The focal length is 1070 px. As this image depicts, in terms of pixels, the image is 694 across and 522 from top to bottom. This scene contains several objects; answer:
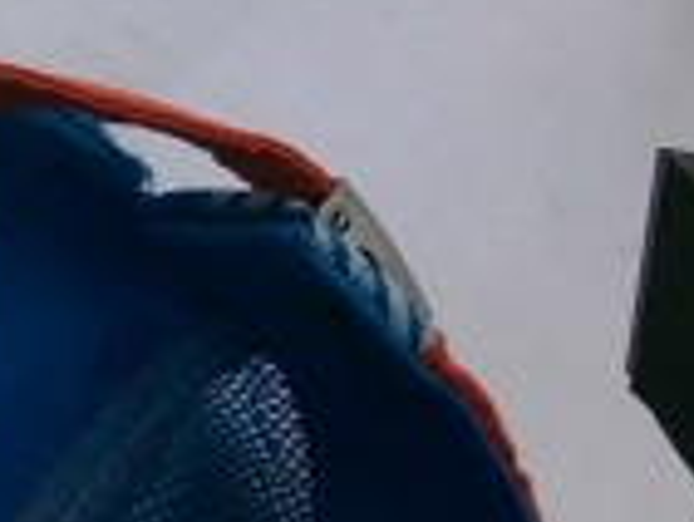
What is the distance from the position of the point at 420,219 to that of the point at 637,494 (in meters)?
0.056

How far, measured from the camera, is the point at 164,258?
14.3 centimetres

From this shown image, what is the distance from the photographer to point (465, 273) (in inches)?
7.43

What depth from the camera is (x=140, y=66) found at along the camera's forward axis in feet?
0.591

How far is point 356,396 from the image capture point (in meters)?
0.139

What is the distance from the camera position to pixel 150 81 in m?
0.180

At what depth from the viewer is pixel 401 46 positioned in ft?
0.677

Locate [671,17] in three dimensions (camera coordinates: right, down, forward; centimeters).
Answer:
(7.0, -5.4, 24.2)

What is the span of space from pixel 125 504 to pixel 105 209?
0.040m

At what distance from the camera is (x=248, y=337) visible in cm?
14.9

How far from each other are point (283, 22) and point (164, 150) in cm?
3.9

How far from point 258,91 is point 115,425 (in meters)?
0.072

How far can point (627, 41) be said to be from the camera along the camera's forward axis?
23.2cm

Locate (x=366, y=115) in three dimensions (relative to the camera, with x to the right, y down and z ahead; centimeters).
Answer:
(0.3, -2.7, 19.6)

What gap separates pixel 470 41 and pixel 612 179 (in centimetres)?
3.8

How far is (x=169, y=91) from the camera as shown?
0.180 m

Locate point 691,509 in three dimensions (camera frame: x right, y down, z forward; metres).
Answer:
(0.055, 0.040, 0.187)

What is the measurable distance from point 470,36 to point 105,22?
7.4 centimetres
